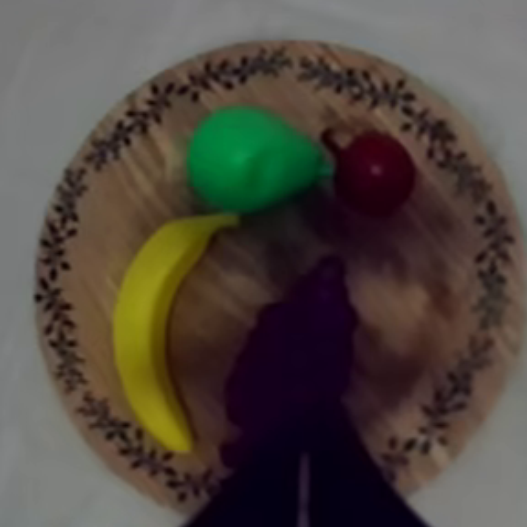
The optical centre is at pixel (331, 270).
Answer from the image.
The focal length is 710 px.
Relative to the camera, where is the banana? Axes are x right, y down, z forward; units are centimetres. -> -9.5, -0.8, 40.9
